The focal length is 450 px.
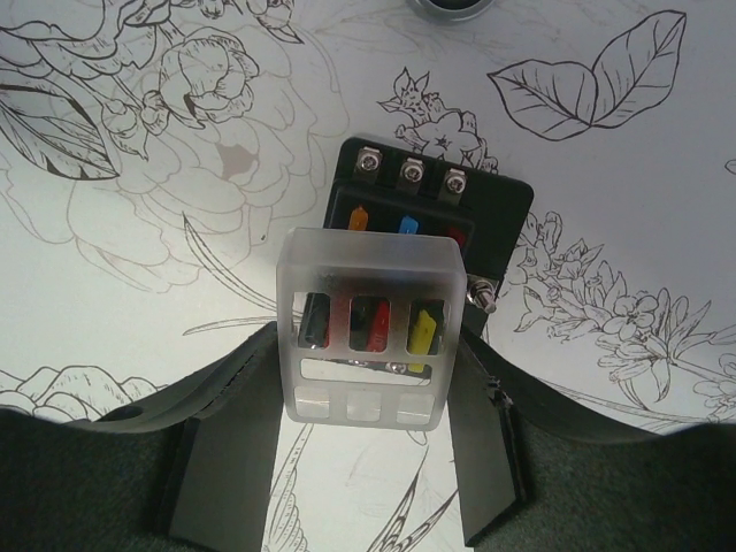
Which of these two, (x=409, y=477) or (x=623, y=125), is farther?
(x=409, y=477)

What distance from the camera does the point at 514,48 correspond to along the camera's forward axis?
14.8cm

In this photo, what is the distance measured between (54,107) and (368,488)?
198mm

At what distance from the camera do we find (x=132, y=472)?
49 millimetres

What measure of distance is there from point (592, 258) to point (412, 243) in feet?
0.301

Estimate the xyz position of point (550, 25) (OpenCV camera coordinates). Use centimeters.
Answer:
(5.8, -8.2, 14.6)

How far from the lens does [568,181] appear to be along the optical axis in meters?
0.165

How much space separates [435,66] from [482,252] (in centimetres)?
6.6

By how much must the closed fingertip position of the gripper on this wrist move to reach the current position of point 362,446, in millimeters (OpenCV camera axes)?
(2, 58, 55)

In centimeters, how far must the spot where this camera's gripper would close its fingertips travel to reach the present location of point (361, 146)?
6.3

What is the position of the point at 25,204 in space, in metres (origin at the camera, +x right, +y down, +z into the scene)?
(-0.121, -0.026, 0.157)

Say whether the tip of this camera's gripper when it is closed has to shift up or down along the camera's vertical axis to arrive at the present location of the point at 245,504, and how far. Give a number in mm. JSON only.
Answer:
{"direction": "down", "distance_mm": 30}

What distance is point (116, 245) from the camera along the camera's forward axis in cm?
16.4

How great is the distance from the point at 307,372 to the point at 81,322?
0.344ft

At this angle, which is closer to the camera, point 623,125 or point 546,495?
point 546,495

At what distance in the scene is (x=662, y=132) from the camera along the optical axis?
0.526 feet

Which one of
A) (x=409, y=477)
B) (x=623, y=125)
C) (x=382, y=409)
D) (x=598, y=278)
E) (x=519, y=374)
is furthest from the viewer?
(x=409, y=477)

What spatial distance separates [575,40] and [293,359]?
13.6 cm

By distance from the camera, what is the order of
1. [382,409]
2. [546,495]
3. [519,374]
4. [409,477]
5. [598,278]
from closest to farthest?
[546,495]
[519,374]
[382,409]
[598,278]
[409,477]

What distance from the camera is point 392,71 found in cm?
14.8

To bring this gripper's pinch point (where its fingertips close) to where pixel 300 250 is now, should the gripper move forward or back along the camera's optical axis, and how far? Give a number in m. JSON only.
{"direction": "back", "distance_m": 0.031}

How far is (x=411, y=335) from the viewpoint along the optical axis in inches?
4.89

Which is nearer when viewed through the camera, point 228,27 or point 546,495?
point 546,495

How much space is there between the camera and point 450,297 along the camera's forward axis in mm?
117

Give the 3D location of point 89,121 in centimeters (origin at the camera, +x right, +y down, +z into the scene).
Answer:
(-9.4, -5.2, 14.8)

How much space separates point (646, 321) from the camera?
0.189 metres

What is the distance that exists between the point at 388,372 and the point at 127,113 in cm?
12.0
